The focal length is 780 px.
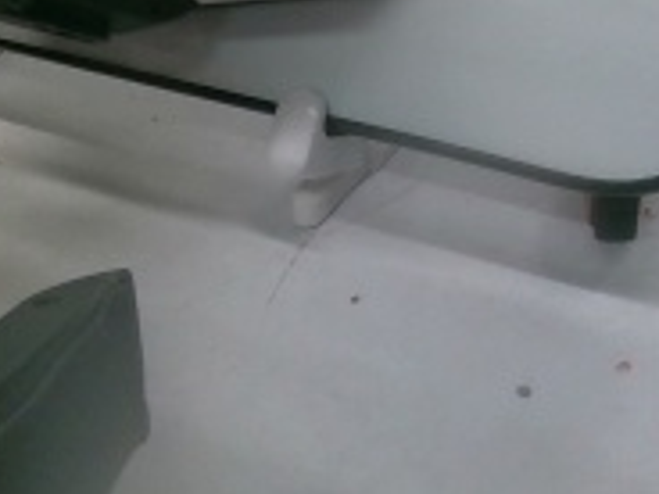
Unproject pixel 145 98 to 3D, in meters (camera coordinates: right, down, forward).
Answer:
(-0.059, -0.049, 0.265)

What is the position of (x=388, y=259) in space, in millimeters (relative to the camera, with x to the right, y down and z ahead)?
(15, 3, 193)

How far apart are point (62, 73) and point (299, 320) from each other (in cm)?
15.5

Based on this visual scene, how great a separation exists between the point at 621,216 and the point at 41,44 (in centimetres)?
17.3

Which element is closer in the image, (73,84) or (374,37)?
(374,37)

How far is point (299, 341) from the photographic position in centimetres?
17.8

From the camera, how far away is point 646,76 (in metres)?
0.155

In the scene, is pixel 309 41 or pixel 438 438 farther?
pixel 309 41

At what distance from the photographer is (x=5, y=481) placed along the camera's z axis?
65 millimetres

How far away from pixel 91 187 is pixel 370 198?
0.269 feet

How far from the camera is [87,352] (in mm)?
80

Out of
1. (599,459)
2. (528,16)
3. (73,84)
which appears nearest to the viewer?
(599,459)

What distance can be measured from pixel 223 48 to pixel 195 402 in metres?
0.092

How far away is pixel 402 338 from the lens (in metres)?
0.174

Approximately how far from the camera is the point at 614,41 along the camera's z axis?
0.518ft

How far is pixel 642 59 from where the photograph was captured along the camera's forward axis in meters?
0.155

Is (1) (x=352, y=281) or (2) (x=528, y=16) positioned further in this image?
(1) (x=352, y=281)

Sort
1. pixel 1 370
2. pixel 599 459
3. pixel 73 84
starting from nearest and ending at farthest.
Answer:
pixel 1 370
pixel 599 459
pixel 73 84

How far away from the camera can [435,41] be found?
17.7cm

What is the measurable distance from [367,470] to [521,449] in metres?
0.030

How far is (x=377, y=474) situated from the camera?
15.1 centimetres

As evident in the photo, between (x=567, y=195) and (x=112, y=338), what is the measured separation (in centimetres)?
14.5

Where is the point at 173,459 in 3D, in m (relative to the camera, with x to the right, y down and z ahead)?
(-0.031, 0.043, 0.161)
